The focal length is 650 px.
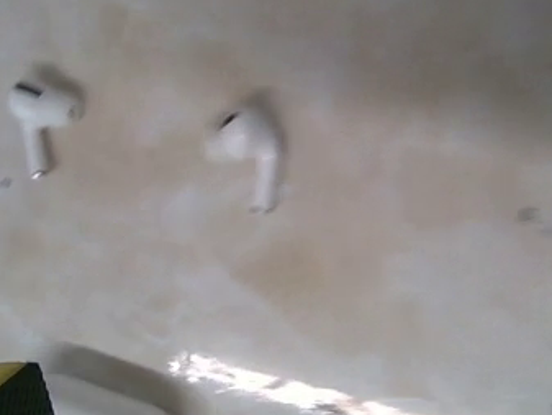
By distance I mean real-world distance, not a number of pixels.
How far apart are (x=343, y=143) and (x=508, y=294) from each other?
0.07 metres

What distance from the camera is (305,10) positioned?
19.1cm

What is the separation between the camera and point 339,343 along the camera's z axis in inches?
7.91

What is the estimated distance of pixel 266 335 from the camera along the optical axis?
20.9cm

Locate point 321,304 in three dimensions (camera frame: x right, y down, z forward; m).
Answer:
(0.014, 0.029, 0.201)

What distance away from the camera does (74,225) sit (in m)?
0.23

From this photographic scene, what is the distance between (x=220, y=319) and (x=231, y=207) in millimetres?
36

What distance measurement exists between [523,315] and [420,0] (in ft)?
0.31

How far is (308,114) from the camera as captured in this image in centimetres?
19.5

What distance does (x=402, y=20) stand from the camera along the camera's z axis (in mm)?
182

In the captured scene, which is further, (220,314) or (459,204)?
(220,314)

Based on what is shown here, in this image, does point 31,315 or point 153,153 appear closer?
point 153,153

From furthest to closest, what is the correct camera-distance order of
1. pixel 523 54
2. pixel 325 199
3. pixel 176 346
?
pixel 176 346
pixel 325 199
pixel 523 54

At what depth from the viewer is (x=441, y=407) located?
192 millimetres

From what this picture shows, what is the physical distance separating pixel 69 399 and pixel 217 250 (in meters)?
0.07

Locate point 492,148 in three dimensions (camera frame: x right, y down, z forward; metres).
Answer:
(0.061, -0.017, 0.178)

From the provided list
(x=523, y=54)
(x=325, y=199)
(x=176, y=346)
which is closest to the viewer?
(x=523, y=54)

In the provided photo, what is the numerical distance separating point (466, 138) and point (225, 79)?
0.252 ft

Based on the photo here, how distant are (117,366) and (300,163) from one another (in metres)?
0.10

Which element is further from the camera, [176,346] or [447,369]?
[176,346]

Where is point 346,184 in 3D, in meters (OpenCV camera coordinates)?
(0.021, -0.007, 0.194)

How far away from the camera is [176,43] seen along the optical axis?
0.680 ft

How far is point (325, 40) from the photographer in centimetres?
19.0
